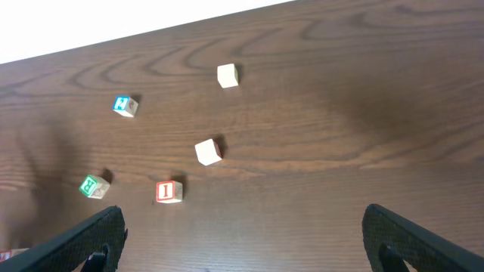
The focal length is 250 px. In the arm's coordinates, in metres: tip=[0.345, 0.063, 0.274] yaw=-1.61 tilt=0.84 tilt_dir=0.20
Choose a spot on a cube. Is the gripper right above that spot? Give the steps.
Cube: at (125, 106)
Spot straight below the gripper: (290, 231)
Gap right in the image ≈ -0.292 m
Gap up in the image ≈ 0.218 m
Image right, in the arm's axes = (cos(yaw), sin(yaw)) = (cos(-1.61), sin(-1.61)) = (-0.039, -0.999)
Image up, in the arm's axes = (-sin(yaw), cos(yaw)) = (0.999, -0.039)
Move = gap right × image right + gap up × image up = -0.292 × (-0.039, -0.999) + 0.218 × (0.999, -0.039) = (0.229, 0.283) m
Target = tip + move = (0.345, 0.063) + (0.229, 0.283) = (0.574, 0.346) m
Distance to move = √(0.229² + 0.283²) = 0.364 m
Lined up (within 0.02 m)? 0.364 ≥ 0.02, so no
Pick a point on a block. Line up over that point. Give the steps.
Block: at (169, 188)
Spot straight below the gripper: (290, 231)
Gap right in the image ≈ -0.181 m
Gap up in the image ≈ 0.062 m
Image right, in the arm's axes = (cos(yaw), sin(yaw)) = (cos(-1.61), sin(-1.61)) = (-0.039, -0.999)
Image up, in the arm's axes = (-sin(yaw), cos(yaw)) = (0.999, -0.039)
Move = gap right × image right + gap up × image up = -0.181 × (-0.039, -0.999) + 0.062 × (0.999, -0.039) = (0.069, 0.178) m
Target = tip + move = (0.345, 0.063) + (0.069, 0.178) = (0.414, 0.241) m
Distance to move = √(0.069² + 0.178²) = 0.191 m
Lined up before the move (within 0.02 m)? 0.191 ≥ 0.02, so no
